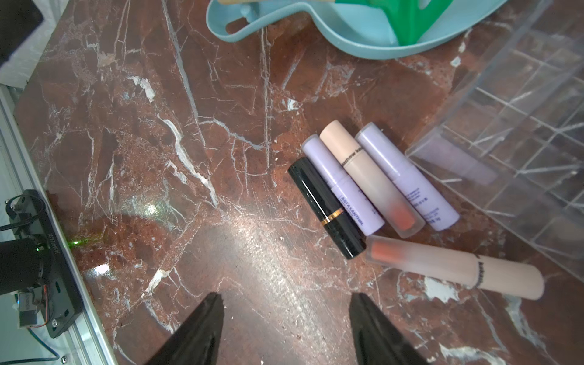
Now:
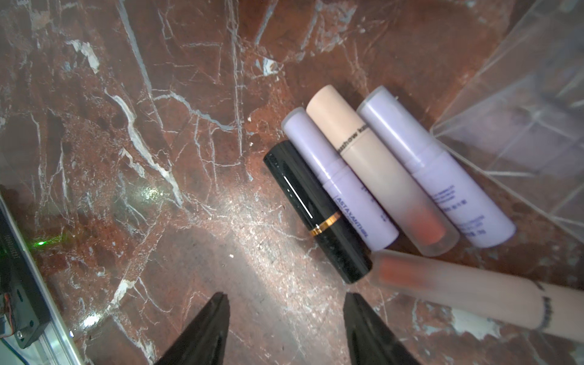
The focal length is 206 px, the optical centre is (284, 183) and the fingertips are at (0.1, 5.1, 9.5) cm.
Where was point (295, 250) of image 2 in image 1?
[308, 239]
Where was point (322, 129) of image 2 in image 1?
[331, 150]
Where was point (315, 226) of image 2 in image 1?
[325, 217]
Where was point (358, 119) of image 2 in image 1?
[356, 143]
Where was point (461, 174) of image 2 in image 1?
[424, 180]
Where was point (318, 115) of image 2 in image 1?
[328, 140]
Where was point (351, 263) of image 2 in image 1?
[351, 243]
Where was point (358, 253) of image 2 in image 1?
[356, 237]
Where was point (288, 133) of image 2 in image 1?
[306, 152]
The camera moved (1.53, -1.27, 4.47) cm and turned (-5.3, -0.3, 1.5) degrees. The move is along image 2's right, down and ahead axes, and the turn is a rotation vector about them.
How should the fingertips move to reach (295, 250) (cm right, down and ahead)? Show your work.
Same point in image 1: (308, 239)
Lens distortion: small
Corrected for the turn = (308, 239) rotated by (5.3, 0.3, -1.5) degrees = (310, 218)
Shift in y = 218 - 250 = -32 px
Pixels from centre = 218 - 183 = 35 px
Depth = (focal length × move down - pixels from centre × move ahead) / shift = (206 × (-1.27) - 35 × 4.47) / (-32) = (-261.62 - 156.45) / (-32) = -418.07 / (-32) = 13.1 cm
Right of the camera ≈ 0.7 cm
Down from the camera ≈ 4.0 cm
Offset = (right, down, depth) - fingertips = (0.7, 4.0, 13.1) - (0.1, 5.1, 9.5) = (0.6, -1.1, 3.6) cm
Between the fingers? no
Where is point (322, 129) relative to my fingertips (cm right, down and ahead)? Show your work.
Same point in image 1: (331, 150)
Lens distortion: small, but non-square pixels can throw off triangulation
Depth by eye ≈ 10.9 cm
Right of the camera ≈ 2.0 cm
Down from the camera ≈ -2.7 cm
Offset = (right, down, depth) - fingertips = (2.0, -2.7, 10.9) - (0.1, 5.1, 9.5) = (1.9, -7.8, 1.4) cm
Between the fingers? no
